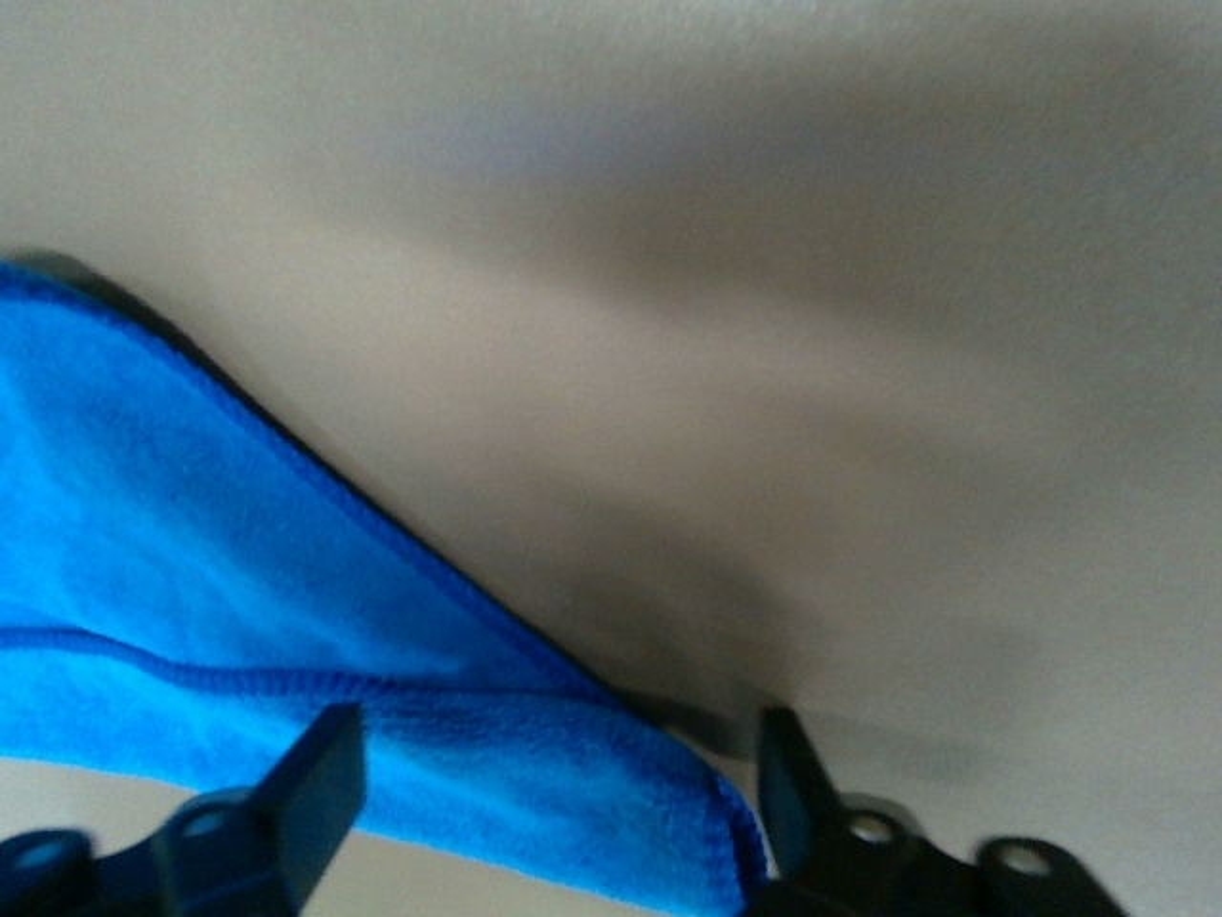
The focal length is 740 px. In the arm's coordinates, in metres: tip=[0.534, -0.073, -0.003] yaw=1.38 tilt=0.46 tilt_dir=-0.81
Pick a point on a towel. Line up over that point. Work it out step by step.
Towel: pixel (205, 587)
Spot straight below the gripper: (567, 730)
Offset right in the picture ≈ -0.078 m
Offset up in the picture ≈ 0.031 m
Picture right, in the arm's axes = (cos(yaw), sin(yaw)) = (cos(1.38), sin(1.38)) = (0.190, 0.982)
Picture up, in the arm's axes = (-sin(yaw), cos(yaw)) = (-0.982, 0.190)
Move = offset right × picture right + offset up × picture up = -0.078 × (0.190, 0.982) + 0.031 × (-0.982, 0.190) = (-0.045, -0.071) m
New position = tip + move = (0.534, -0.073) + (-0.045, -0.071) = (0.489, -0.144) m
Length of the move = √((-0.045)² + (-0.071)²) = 0.084 m
Lined up before moving (within 0.02 m)? 0.084 ≥ 0.02, so no
